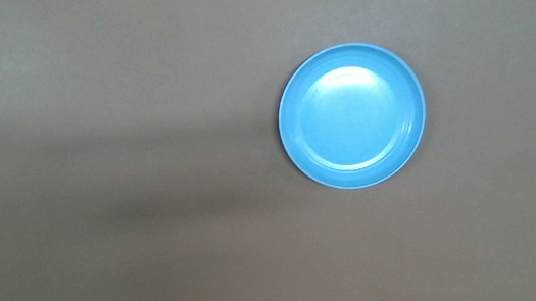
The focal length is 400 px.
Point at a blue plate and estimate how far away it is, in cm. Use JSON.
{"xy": [351, 116], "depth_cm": 54.5}
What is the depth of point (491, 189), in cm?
57.1
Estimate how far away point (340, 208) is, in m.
0.583
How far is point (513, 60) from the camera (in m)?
0.530
